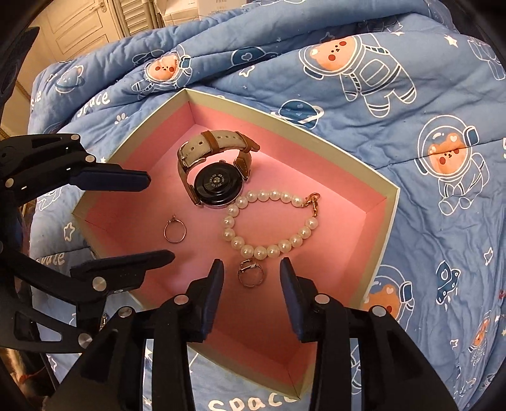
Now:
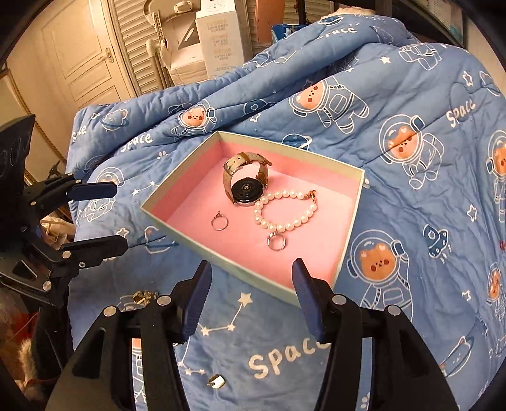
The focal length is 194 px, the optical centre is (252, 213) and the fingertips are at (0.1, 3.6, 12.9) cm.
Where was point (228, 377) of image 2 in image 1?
out of view
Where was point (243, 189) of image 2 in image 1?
[211, 182]
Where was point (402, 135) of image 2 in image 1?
[449, 143]
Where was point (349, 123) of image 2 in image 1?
[384, 104]
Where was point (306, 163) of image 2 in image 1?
[311, 152]
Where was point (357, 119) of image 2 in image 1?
[397, 101]
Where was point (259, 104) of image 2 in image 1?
[255, 53]
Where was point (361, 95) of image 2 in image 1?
[411, 73]
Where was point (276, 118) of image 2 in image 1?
[278, 74]
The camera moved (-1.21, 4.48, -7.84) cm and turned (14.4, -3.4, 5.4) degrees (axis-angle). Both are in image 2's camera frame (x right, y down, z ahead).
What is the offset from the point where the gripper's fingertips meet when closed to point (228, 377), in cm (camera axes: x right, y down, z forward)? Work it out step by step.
In image 1: out of view, so can't triangulate
Depth by eye ≈ 12.4 cm
Right of the camera ≈ -2.1 cm
Down from the camera ≈ 14.4 cm
From the fingertips = (right, down, depth) - fingertips = (-2.1, 14.4, 12.4) - (0.1, 3.6, 12.9) = (-2.2, 10.8, -0.5) cm
If I closed now, would that point be between the fingertips? no
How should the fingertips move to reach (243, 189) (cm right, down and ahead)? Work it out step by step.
In image 1: (211, 182)
Lens distortion: small
With the camera's turn undone = (211, 182) rotated by (-14.4, 3.4, -5.4) degrees = (223, 234)
Disparity in y = 234 - 189 = 45 px
Pixels from centre = 234 - 213 = 21 px
Depth = (focal length * move down - pixels from centre * move ahead) / disparity = (194 * 4.48 - 21 * (-7.84)) / 45 = (869.12 - (-164.64)) / 45 = 1033.76 / 45 = 23.0 cm
Right of the camera = (x - centre x) * depth / focal length = (243 - 252) * 23.0 / 194 = -1.1 cm
Down from the camera = (y - centre y) * depth / focal length = (189 - 213) * 23.0 / 194 = -2.8 cm
From the fingertips = (right, down, depth) - fingertips = (-1.1, -2.8, 23.0) - (0.1, 3.6, 12.9) = (-1.2, -6.4, 10.1) cm
If I closed now, would that point be between the fingertips? no
